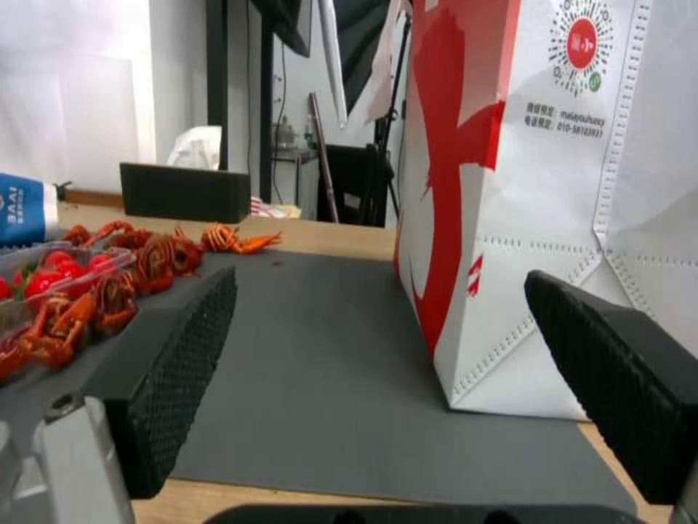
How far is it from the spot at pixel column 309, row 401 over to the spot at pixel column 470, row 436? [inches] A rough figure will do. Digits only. 4
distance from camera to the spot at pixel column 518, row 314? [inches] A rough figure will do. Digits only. 9
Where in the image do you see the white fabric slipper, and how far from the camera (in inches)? No white fabric slipper visible.
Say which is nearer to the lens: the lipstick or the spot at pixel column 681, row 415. Not visible.
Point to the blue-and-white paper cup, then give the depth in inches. column 22, row 209, 19 inches
